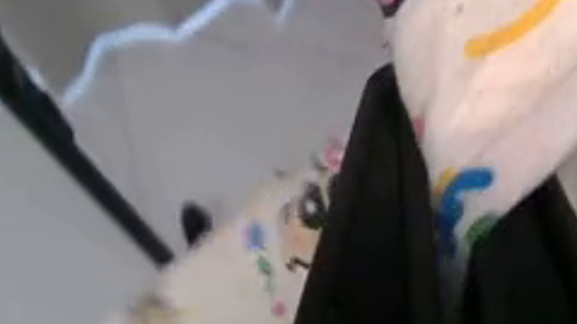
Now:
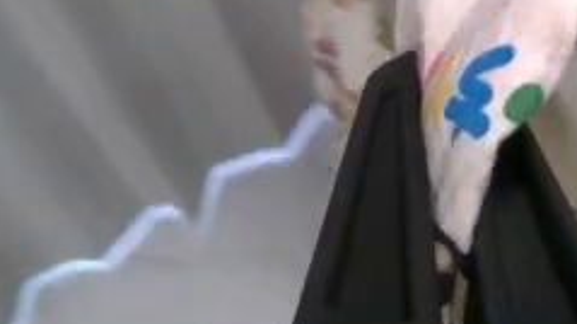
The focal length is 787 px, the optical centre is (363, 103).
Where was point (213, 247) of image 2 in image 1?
[289, 39]
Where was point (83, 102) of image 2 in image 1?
out of view
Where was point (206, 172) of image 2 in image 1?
out of view
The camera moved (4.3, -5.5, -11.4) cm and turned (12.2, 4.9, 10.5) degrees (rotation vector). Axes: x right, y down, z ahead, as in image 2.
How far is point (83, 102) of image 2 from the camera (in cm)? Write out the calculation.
Same point in image 1: out of view, so can't triangulate
Depth ≈ 136.9 cm
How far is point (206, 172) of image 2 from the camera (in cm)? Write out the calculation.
Same point in image 1: out of view, so can't triangulate
Depth ≈ 157.1 cm
